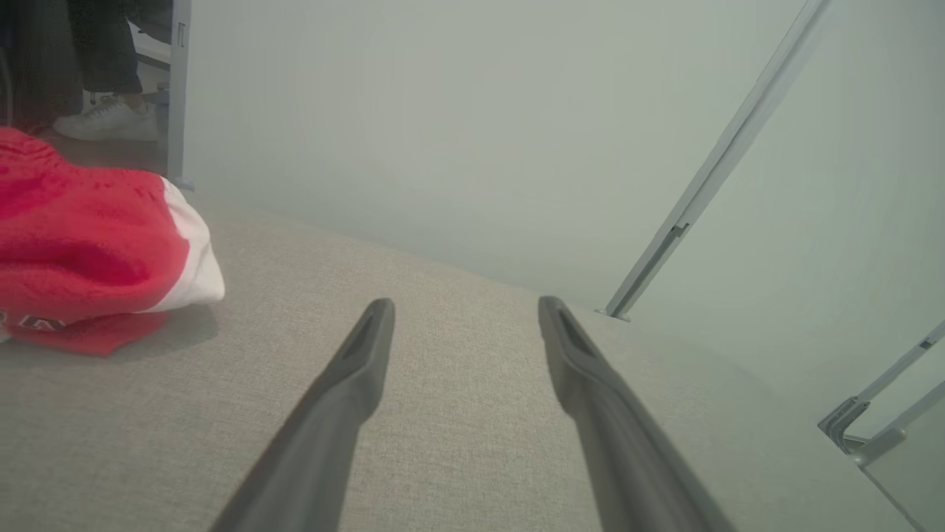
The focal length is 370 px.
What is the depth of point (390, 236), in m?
0.737
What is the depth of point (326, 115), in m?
0.618
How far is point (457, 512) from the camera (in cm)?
20.5
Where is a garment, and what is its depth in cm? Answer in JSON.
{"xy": [106, 252], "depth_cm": 17.8}
